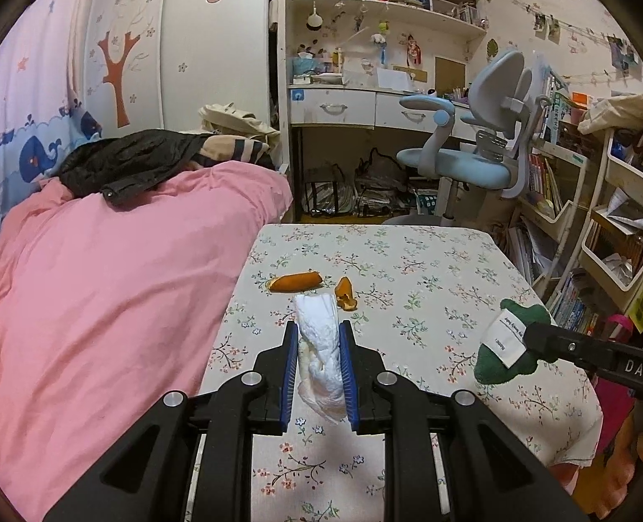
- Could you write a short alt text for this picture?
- A black gripper holds a folded white item above a floral-covered surface in a cluttered bedroom.
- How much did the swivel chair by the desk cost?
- Can't tell from the photo.
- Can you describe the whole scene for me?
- A two-jawed black gripper is over a surface with a floral cover, with a white bundle between its jaws and a few small orange-brown and green items nearby. To the left is a bed with a pink cover and dark clothing on it. Behind are a white desk, a blue and grey swivel chair, and crowded shelves.
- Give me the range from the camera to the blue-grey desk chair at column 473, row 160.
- 653 millimeters
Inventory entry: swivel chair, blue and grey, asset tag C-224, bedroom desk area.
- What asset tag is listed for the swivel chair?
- C-224
